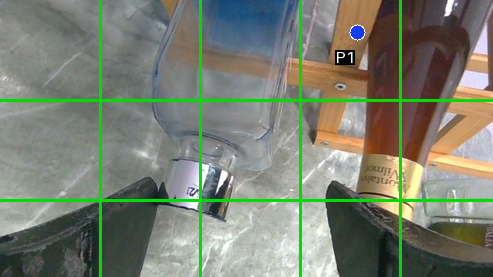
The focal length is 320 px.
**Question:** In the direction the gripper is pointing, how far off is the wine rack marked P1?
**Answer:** Around 8.0 cm to go.

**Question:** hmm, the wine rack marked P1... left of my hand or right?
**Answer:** Pretty sure it's right.

